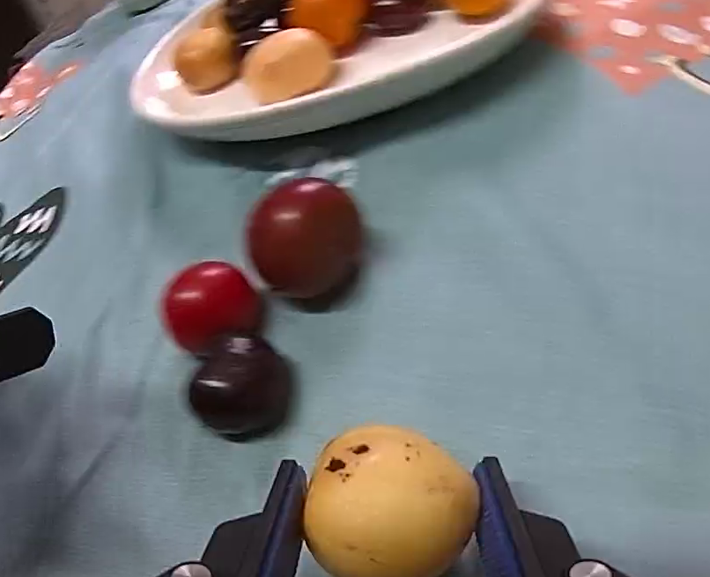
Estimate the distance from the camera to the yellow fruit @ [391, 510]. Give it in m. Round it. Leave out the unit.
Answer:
0.09
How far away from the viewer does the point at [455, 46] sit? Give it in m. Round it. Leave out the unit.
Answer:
0.20
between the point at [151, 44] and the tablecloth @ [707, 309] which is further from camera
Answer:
point at [151, 44]
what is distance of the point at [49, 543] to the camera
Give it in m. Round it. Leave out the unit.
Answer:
0.15
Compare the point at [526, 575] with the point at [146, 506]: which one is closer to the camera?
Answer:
point at [526, 575]
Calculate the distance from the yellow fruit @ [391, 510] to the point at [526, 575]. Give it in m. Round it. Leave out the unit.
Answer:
0.03
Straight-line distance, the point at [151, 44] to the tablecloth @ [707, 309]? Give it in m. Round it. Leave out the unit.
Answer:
0.48
